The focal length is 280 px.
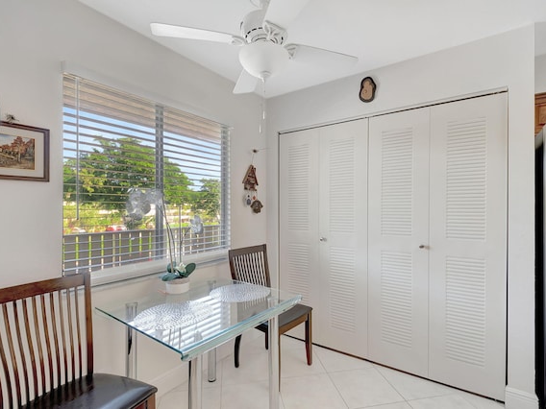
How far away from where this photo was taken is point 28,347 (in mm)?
1309

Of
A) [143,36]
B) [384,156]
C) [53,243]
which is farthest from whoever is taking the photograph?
[384,156]

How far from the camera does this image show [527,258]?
5.73 ft

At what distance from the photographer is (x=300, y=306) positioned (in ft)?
7.89

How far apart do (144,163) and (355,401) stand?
2148mm

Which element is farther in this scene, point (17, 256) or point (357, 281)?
point (357, 281)

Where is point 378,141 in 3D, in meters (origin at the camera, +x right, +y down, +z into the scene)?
(0.88, -0.52, 2.34)

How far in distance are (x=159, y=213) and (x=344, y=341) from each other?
193 cm

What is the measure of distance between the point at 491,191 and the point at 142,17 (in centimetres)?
249

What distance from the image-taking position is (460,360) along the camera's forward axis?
1991mm

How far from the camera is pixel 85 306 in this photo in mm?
1477

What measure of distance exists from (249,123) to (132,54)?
1.19 meters

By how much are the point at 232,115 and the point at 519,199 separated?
2267 mm

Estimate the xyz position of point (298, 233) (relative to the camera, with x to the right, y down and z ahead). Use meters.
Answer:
(0.26, 0.29, 2.84)

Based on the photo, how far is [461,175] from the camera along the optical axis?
199 centimetres

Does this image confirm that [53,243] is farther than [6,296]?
Yes

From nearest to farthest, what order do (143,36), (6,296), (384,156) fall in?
(6,296) → (143,36) → (384,156)

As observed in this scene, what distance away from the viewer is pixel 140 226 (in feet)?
6.48

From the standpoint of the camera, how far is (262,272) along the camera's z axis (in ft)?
8.46

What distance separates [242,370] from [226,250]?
98cm

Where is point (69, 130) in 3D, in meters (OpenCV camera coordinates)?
(-1.12, -0.41, 1.61)

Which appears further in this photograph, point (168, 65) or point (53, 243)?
point (168, 65)

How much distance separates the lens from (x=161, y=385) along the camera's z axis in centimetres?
199
